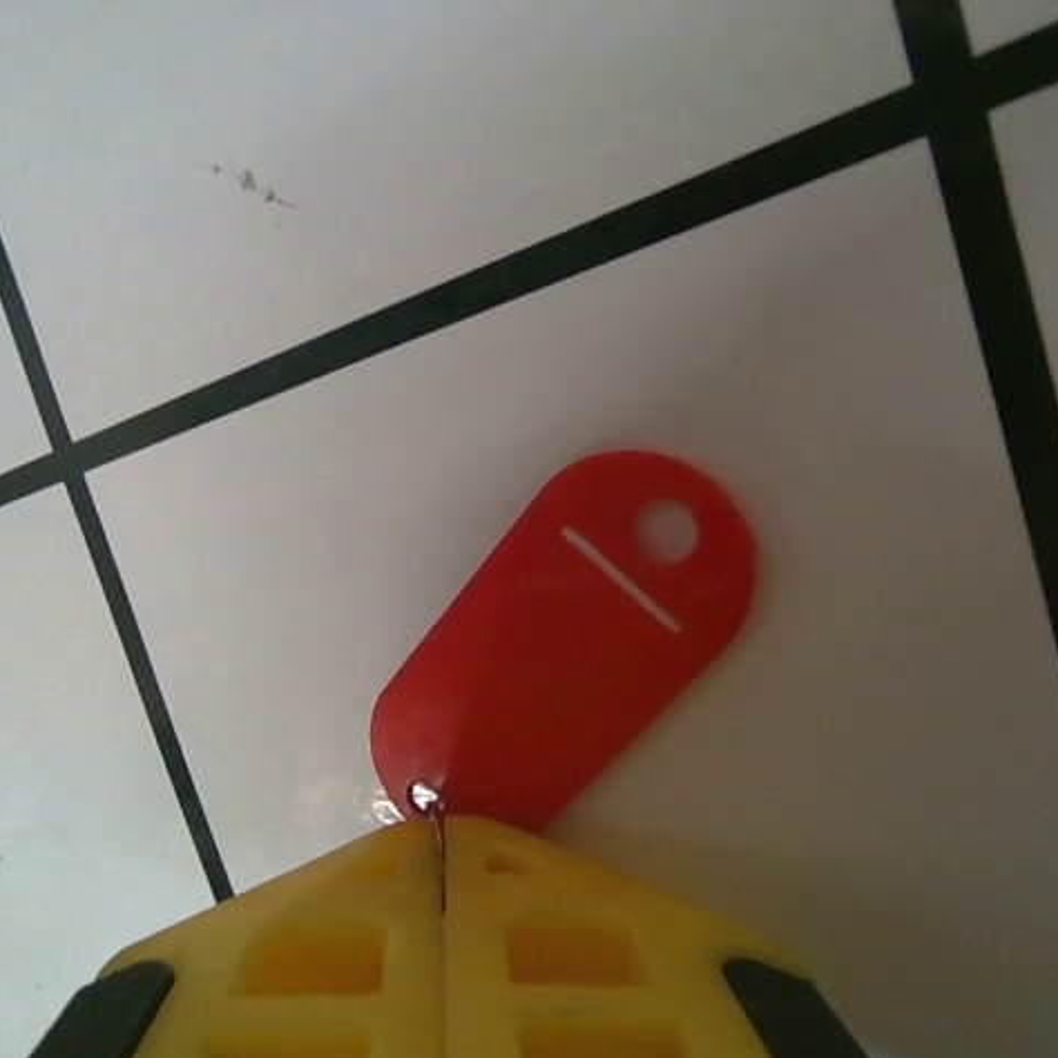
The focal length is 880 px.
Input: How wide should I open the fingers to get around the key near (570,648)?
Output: about 2.2 cm
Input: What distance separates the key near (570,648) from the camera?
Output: about 8.6 cm
